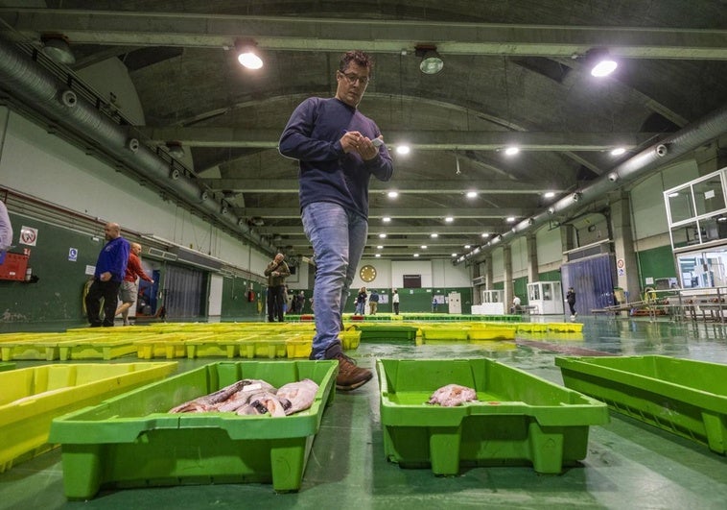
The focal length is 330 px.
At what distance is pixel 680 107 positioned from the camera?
26.1 ft

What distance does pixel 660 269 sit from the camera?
1156 cm

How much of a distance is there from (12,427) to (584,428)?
55.0 inches

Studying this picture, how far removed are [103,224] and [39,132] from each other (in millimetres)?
2403

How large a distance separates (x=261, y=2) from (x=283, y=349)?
7735mm

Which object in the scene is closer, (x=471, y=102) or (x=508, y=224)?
(x=471, y=102)

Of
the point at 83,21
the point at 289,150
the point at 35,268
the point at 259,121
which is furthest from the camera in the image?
the point at 259,121

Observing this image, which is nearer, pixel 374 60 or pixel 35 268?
pixel 35 268

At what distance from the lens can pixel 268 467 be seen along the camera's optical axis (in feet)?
2.39

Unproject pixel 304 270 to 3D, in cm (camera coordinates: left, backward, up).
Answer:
(533, -2972, -139)

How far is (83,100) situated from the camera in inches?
250

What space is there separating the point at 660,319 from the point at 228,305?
1716cm

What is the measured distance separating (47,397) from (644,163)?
11815mm

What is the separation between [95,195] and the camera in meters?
8.29

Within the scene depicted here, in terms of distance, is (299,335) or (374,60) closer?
(299,335)

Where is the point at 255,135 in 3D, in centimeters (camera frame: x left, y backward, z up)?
(280, -855, 309)

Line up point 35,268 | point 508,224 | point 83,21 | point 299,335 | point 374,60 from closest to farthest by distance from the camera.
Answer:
1. point 299,335
2. point 83,21
3. point 35,268
4. point 374,60
5. point 508,224

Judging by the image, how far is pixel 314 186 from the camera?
174 centimetres

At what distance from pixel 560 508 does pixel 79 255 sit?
1003cm

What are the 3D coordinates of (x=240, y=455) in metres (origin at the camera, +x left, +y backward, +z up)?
(0.27, -0.72, -0.44)

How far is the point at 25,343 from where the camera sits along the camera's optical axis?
2414mm

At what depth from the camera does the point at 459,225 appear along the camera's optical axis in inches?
800

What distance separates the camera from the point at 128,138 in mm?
7570
